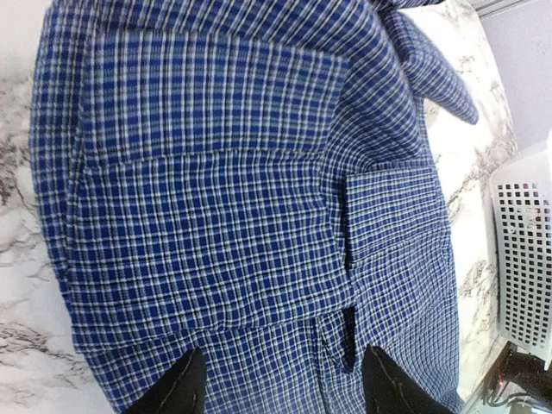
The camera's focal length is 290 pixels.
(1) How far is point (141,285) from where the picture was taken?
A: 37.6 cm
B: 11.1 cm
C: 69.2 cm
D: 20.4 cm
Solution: B
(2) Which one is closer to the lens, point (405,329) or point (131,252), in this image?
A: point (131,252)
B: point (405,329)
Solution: A
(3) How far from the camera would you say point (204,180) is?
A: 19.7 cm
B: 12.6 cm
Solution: B
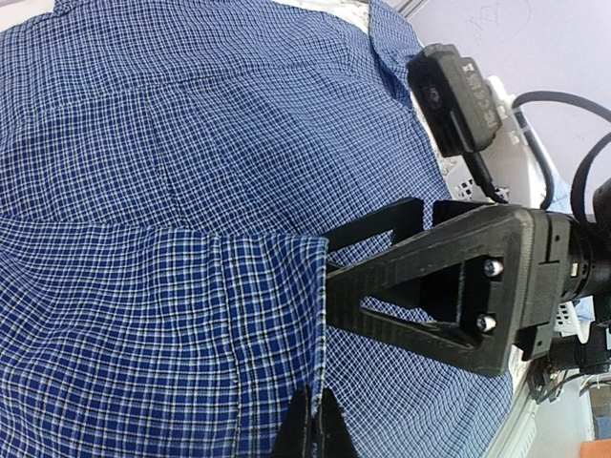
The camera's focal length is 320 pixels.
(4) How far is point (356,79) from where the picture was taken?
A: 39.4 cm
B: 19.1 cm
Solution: A
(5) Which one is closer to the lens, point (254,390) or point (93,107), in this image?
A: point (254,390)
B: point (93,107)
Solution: A
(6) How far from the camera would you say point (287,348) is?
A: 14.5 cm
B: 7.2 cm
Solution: A
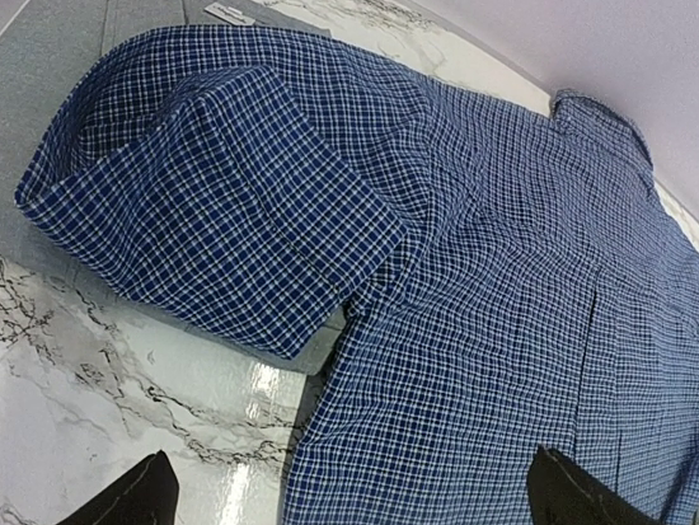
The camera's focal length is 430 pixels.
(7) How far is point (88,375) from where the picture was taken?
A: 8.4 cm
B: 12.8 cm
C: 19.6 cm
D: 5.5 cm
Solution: C
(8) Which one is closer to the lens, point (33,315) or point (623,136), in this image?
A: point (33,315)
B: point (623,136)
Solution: A
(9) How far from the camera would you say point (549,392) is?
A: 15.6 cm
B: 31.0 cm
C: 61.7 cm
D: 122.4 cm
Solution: B
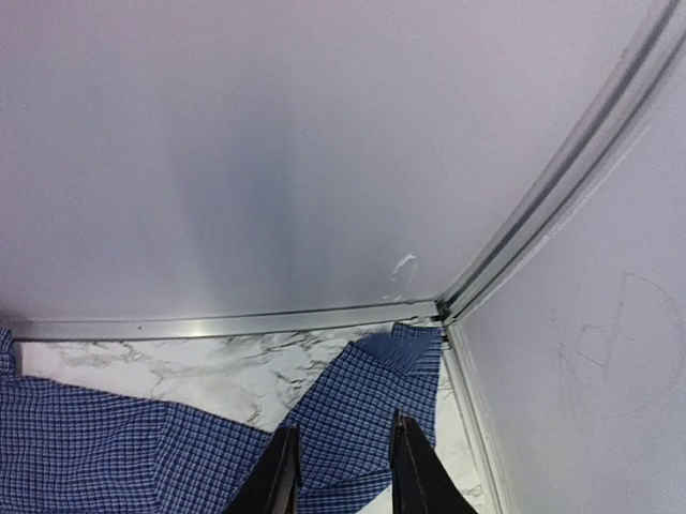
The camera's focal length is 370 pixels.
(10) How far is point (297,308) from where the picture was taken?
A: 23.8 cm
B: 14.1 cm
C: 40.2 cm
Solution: C
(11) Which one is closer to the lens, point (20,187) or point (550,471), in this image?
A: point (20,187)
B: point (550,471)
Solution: A
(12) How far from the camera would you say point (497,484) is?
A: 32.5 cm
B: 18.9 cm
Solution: A
